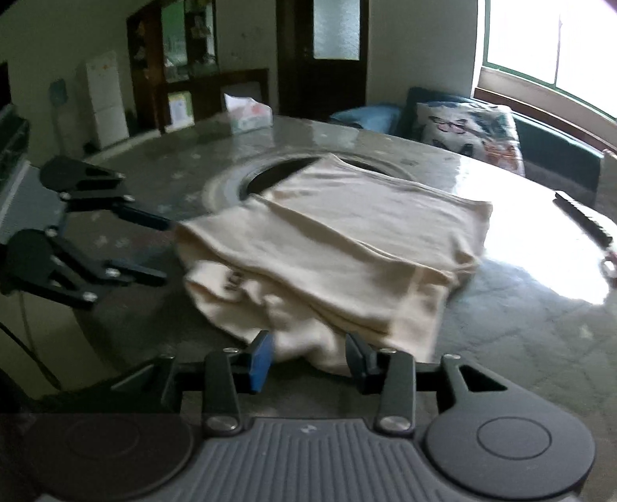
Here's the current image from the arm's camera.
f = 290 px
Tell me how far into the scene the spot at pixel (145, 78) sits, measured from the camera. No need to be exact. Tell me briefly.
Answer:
The camera is 3.5m from the spot at pixel (145, 78).
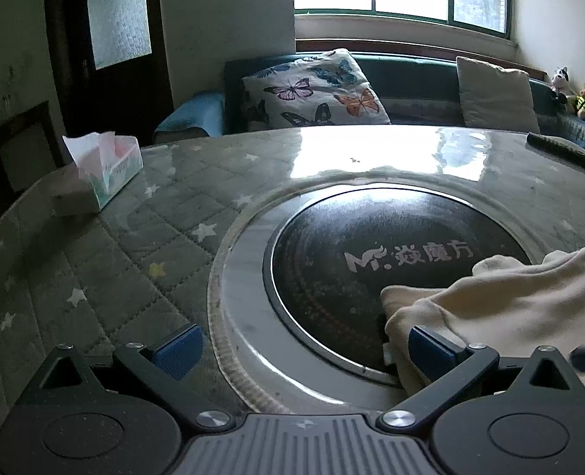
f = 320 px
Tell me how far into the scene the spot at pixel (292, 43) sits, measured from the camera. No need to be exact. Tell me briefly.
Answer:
The camera is 1.7m from the spot at pixel (292, 43).
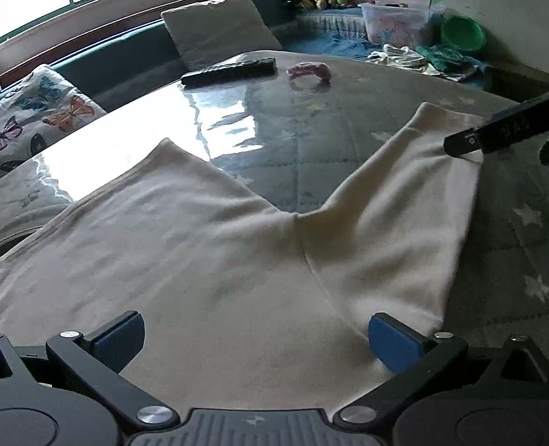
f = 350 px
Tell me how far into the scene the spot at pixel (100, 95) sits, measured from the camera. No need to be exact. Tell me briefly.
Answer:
The camera is 1.6m from the spot at pixel (100, 95).
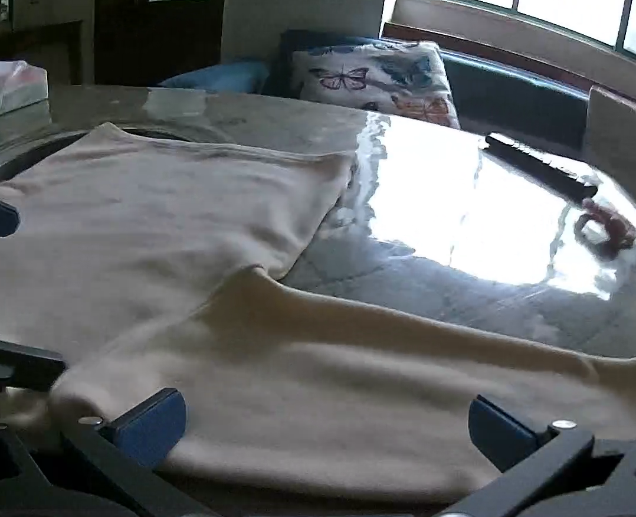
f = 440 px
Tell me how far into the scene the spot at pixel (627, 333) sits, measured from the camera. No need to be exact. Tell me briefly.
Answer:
The camera is 0.2m from the spot at pixel (627, 333).
